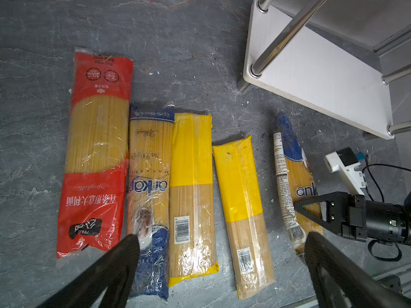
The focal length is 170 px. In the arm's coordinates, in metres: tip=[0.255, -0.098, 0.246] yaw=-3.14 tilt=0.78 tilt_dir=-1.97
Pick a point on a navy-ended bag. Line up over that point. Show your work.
Navy-ended bag: pixel (150, 165)
Going straight down, the gripper lands at: (175, 210)
Gap right in the image ~ -0.043 m
Gap up in the image ~ 0.066 m
Image right, in the arm's axes = (cos(yaw), sin(yaw)) = (cos(-3.14), sin(-3.14)) = (-1.000, -0.002)
Image up, in the arm's axes = (-sin(yaw), cos(yaw)) = (0.002, -1.000)
Move = gap right * image right + gap up * image up = -0.043 * (-1.000, -0.002) + 0.066 * (0.002, -1.000) = (0.043, -0.066) m
Target = tip + move = (0.255, -0.098) + (0.043, -0.066) = (0.298, -0.164) m
Distance to move = sqrt(0.043**2 + (-0.066)**2) = 0.079 m
Already lined up (within 0.02 m)? 0.079 >= 0.02, so no
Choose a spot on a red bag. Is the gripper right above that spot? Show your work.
Red bag: pixel (97, 149)
Going straight down, the gripper lands at: (175, 210)
Gap right in the image ~ -0.118 m
Gap up in the image ~ 0.084 m
Image right, in the arm's axes = (cos(yaw), sin(yaw)) = (cos(-3.14), sin(-3.14)) = (-1.000, -0.002)
Image up, in the arm's axes = (-sin(yaw), cos(yaw)) = (0.002, -1.000)
Move = gap right * image right + gap up * image up = -0.118 * (-1.000, -0.002) + 0.084 * (0.002, -1.000) = (0.118, -0.084) m
Target = tip + move = (0.255, -0.098) + (0.118, -0.084) = (0.373, -0.182) m
Distance to move = sqrt(0.118**2 + (-0.084)**2) = 0.145 m
Lined up (within 0.02 m)? 0.145 >= 0.02, so no
